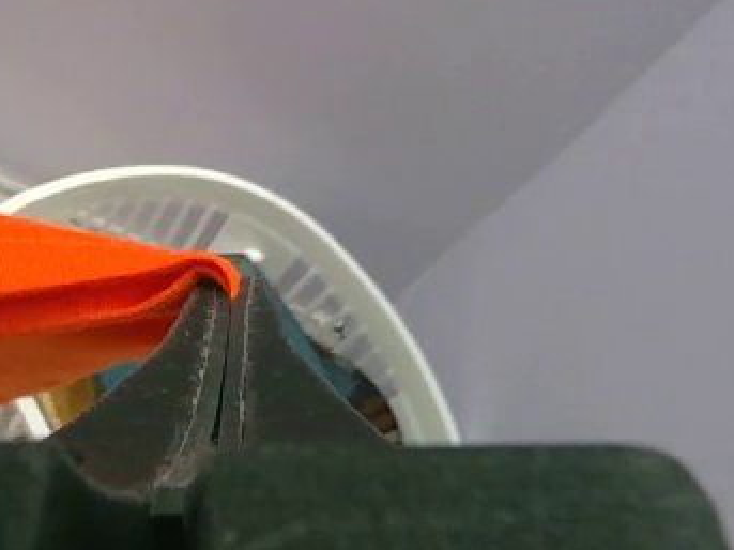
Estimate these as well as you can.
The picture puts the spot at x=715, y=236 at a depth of 56.1 centimeters.
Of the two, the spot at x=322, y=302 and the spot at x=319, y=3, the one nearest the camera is the spot at x=319, y=3.
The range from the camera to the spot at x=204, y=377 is 9.9 centimeters.
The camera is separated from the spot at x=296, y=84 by 70.2 centimeters.
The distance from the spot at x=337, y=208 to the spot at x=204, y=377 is 71.8 centimeters.
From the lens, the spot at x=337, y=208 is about 81.3 centimeters away.
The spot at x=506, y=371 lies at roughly 69.8 centimeters from the camera.
